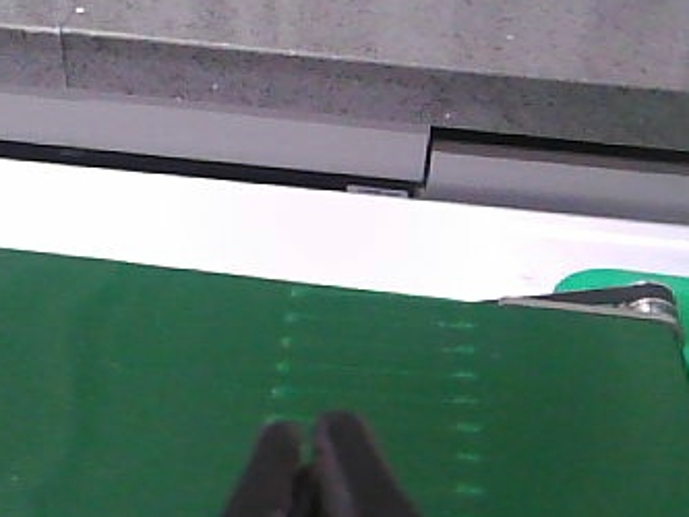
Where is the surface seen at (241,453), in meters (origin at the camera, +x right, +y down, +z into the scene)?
(-0.038, 0.071, 0.373)

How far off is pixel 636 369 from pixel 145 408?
0.650 feet

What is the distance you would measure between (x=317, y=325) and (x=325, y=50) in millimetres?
212

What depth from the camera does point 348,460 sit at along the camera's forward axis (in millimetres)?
102

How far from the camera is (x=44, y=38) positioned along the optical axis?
58.2 centimetres

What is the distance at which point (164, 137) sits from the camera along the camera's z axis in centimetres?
63.2

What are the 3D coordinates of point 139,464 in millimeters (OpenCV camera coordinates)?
(-73, 73, 364)

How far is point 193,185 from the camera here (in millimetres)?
630

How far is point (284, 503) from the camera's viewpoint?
0.093m

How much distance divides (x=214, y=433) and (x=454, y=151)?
0.304m

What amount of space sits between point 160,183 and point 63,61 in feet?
0.309

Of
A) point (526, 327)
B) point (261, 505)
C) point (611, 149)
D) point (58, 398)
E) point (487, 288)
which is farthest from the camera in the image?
point (611, 149)

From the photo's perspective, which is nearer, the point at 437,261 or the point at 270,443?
the point at 270,443

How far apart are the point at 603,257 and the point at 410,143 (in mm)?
131

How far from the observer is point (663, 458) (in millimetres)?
387

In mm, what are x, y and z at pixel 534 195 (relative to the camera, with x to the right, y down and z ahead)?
(118, -40, 640)

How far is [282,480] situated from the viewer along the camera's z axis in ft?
0.318

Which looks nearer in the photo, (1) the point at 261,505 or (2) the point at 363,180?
(1) the point at 261,505

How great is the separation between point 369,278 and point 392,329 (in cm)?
14.2

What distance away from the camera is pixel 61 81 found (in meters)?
0.599

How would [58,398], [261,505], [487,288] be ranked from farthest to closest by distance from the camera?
1. [487,288]
2. [58,398]
3. [261,505]

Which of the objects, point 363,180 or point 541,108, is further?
point 363,180

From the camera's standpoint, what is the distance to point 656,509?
36.8 cm
